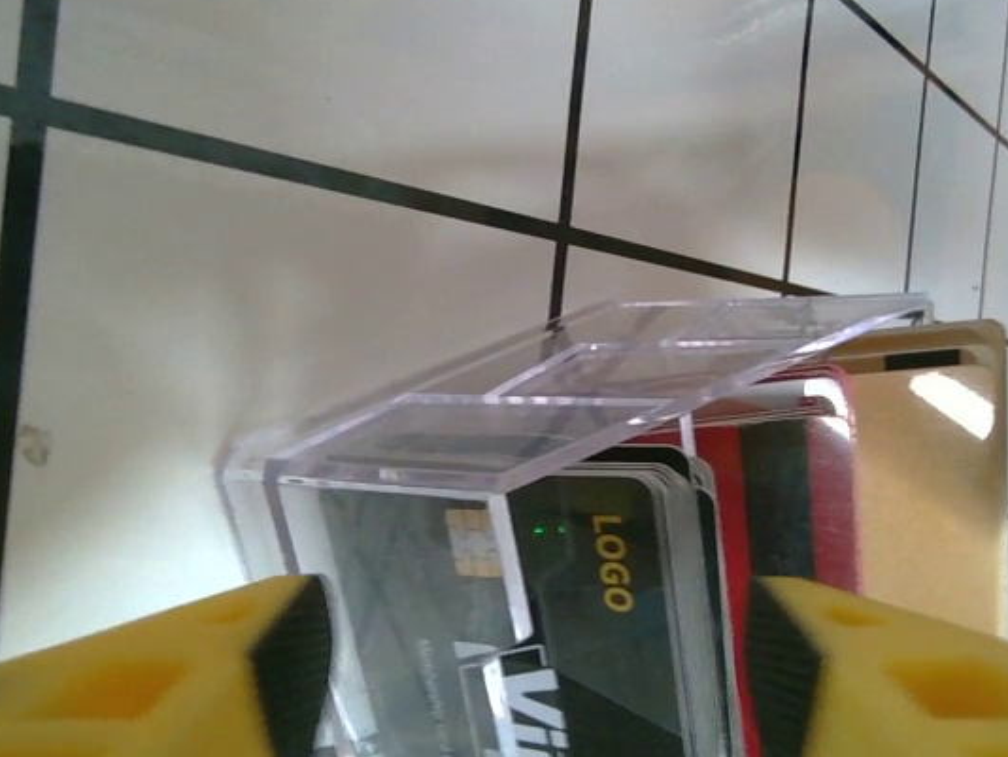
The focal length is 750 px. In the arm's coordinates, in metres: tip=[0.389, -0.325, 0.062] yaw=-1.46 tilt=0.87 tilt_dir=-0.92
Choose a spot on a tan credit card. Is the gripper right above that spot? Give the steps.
Tan credit card: pixel (931, 391)
Where the gripper would land: (354, 534)
Gap right in the picture ≈ 0.081 m
Gap up in the picture ≈ 0.023 m
Picture right, in the arm's axes = (cos(yaw), sin(yaw)) = (cos(-1.46), sin(-1.46)) = (0.111, -0.994)
Picture up, in the arm's axes = (-sin(yaw), cos(yaw)) = (0.994, 0.111)
Move = gap right × picture right + gap up × picture up = 0.081 × (0.111, -0.994) + 0.023 × (0.994, 0.111) = (0.032, -0.078) m
New position = tip + move = (0.389, -0.325) + (0.032, -0.078) = (0.421, -0.403) m
Length of the move = √(0.032² + (-0.078)²) = 0.084 m
Lined up (within 0.02 m)? 0.084 ≥ 0.02, so no
